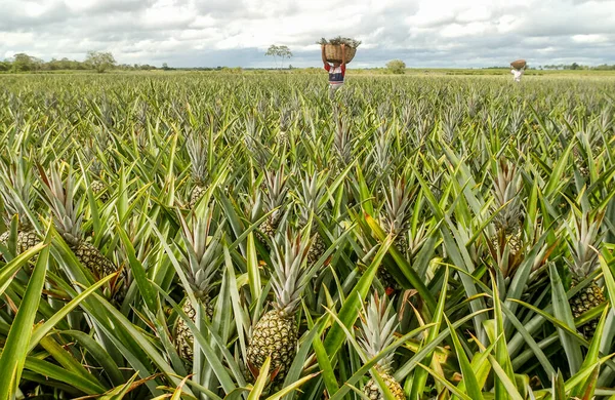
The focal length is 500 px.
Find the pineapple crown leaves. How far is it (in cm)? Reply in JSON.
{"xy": [291, 271], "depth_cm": 113.5}
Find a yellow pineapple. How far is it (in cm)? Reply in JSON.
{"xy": [198, 273], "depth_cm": 123.1}
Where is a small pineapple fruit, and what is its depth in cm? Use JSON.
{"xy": [284, 309], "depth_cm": 117.3}
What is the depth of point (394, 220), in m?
1.552
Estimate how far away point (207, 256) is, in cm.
122.9
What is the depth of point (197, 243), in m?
1.215
